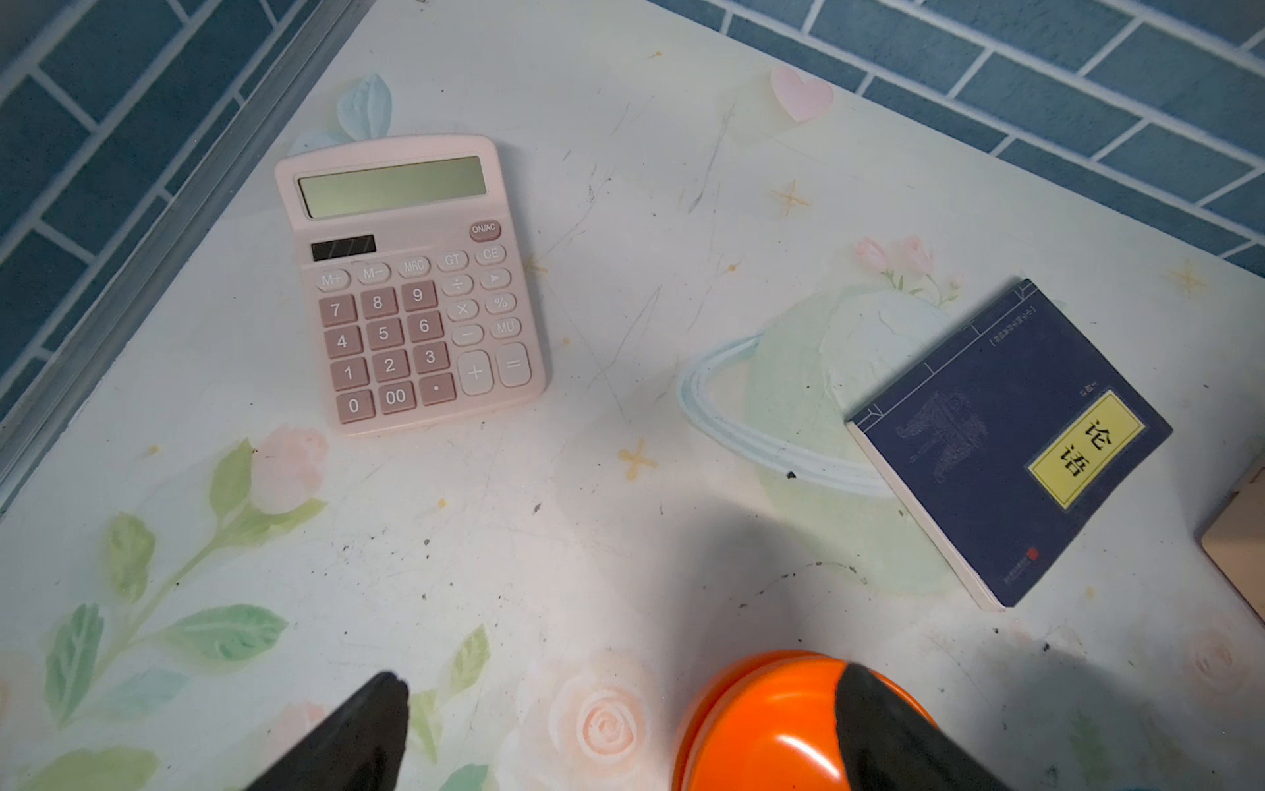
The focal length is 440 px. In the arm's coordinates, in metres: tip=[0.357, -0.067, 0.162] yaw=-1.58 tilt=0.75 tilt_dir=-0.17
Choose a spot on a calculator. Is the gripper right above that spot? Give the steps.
Calculator: at (397, 207)
Where the gripper would land: (579, 593)
Gap right in the picture ~ -0.109 m
Gap up in the picture ~ 0.195 m
Picture right, in the arm's axes = (cos(yaw), sin(yaw)) = (cos(-1.58), sin(-1.58)) = (-0.009, -1.000)
Picture up, in the arm's axes = (-sin(yaw), cos(yaw)) = (1.000, -0.009)
Move = gap right * picture right + gap up * picture up = -0.109 * (-0.009, -1.000) + 0.195 * (1.000, -0.009) = (0.196, 0.107) m
Target = tip + move = (0.357, -0.067) + (0.196, 0.107) = (0.553, 0.040) m
Distance to move = sqrt(0.196**2 + 0.107**2) = 0.223 m
Lined up (within 0.02 m)? 0.223 >= 0.02, so no
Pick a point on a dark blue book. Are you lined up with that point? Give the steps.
Dark blue book: at (1012, 430)
Where the gripper would land: (579, 593)
Gap right in the picture ~ 0.272 m
Gap up in the picture ~ 0.090 m
Picture right, in the arm's axes = (cos(yaw), sin(yaw)) = (cos(-1.58), sin(-1.58)) = (-0.009, -1.000)
Picture up, in the arm's axes = (-sin(yaw), cos(yaw)) = (1.000, -0.009)
Move = gap right * picture right + gap up * picture up = 0.272 * (-0.009, -1.000) + 0.090 * (1.000, -0.009) = (0.088, -0.273) m
Target = tip + move = (0.357, -0.067) + (0.088, -0.273) = (0.445, -0.340) m
Distance to move = sqrt(0.088**2 + (-0.273)**2) = 0.287 m
Lined up (within 0.02 m)? 0.287 >= 0.02, so no
